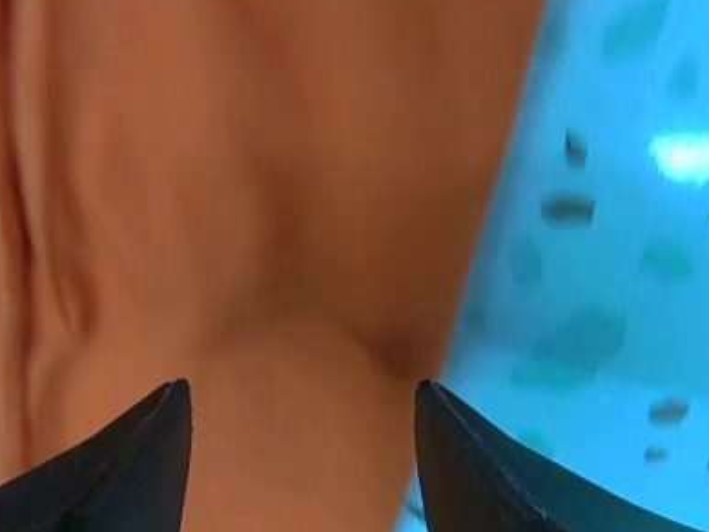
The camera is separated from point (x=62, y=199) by 17.4cm.
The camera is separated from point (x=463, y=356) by 17.0cm.
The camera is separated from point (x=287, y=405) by 18.5cm.
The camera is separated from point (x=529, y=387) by 17.0cm.
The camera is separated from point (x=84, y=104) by 16.3cm.
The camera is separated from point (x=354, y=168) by 15.5cm.
